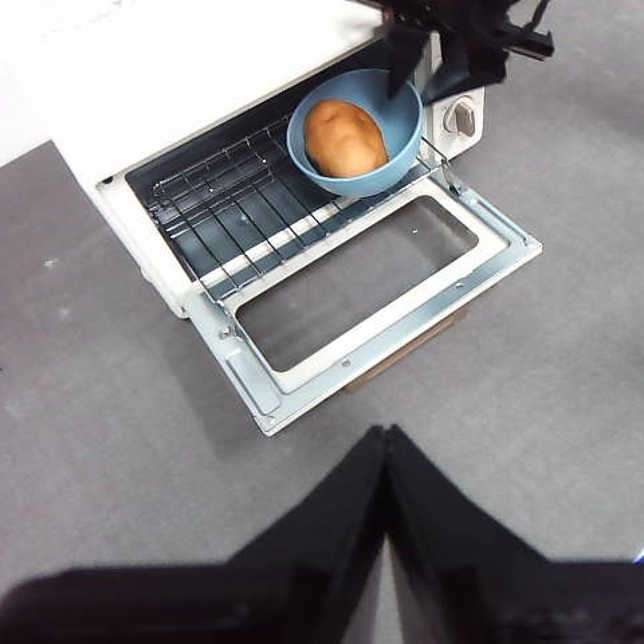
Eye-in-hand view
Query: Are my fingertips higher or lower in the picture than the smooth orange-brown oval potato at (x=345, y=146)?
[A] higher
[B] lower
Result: [B] lower
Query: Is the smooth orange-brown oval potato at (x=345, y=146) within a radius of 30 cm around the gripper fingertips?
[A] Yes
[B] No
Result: [B] No
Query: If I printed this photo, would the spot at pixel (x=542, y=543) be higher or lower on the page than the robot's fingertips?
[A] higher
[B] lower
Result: [B] lower
